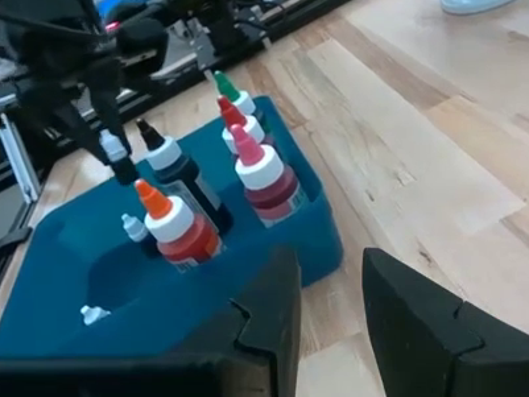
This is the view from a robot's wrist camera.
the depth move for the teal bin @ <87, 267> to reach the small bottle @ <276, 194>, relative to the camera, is closer
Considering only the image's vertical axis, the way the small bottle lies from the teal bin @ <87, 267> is up.
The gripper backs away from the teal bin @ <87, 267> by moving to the right.
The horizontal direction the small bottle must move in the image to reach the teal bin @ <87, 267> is left.
